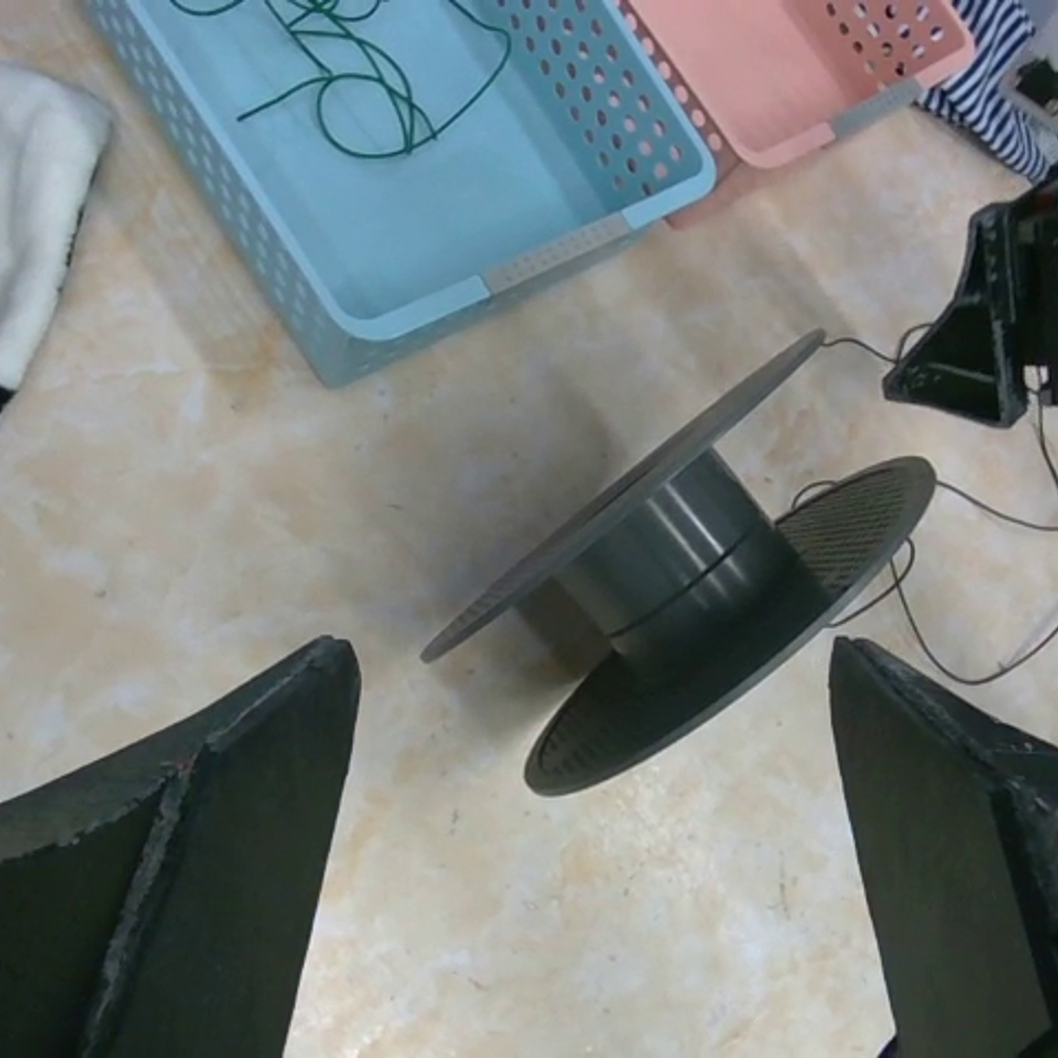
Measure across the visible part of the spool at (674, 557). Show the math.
Real size ≈ 8.0 cm
Opposite edges: (614, 485), (769, 672)
Size in the image = sqrt((769 - 614)^2 + (672 - 485)^2) = 243 px
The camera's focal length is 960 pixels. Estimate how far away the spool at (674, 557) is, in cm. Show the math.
Depth = focal length * real size / size in the image = 960 * 8.0 / 243 = 31.6 cm
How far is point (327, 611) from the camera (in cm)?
42.4
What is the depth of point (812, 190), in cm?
59.7
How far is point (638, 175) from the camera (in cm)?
49.6
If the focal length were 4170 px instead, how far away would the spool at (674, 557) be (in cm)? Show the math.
Depth = focal length * real size / size in the image = 4170 * 8.0 / 243 = 137.3 cm
